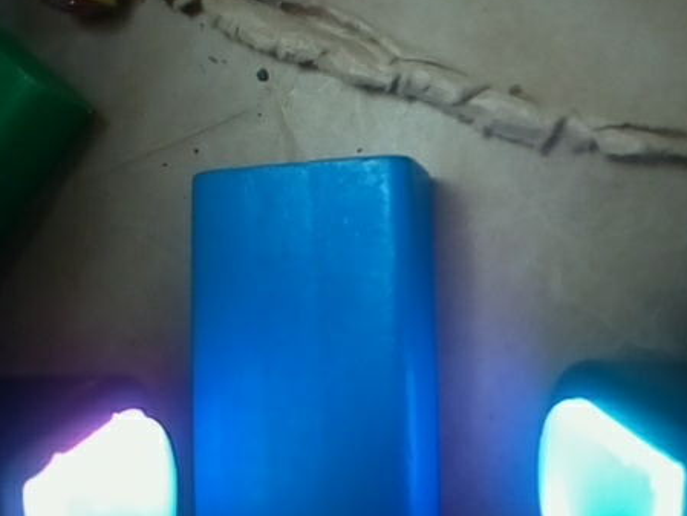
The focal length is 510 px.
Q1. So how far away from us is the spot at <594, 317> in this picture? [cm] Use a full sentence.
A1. Measured from the camera, the spot at <594, 317> is 8.4 centimeters away.

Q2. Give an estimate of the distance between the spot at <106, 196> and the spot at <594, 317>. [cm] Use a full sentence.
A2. The vector from the spot at <106, 196> to the spot at <594, 317> has a length of 9.2 centimeters.

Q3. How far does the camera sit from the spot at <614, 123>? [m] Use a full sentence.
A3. In camera coordinates, the spot at <614, 123> has a depth of 0.085 meters.

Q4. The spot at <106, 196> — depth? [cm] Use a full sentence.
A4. The depth of the spot at <106, 196> is 9.6 centimeters.

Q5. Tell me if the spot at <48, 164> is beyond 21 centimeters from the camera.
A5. nope

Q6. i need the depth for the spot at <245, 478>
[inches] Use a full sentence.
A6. The distance from the camera to the spot at <245, 478> is 2.9 inches.

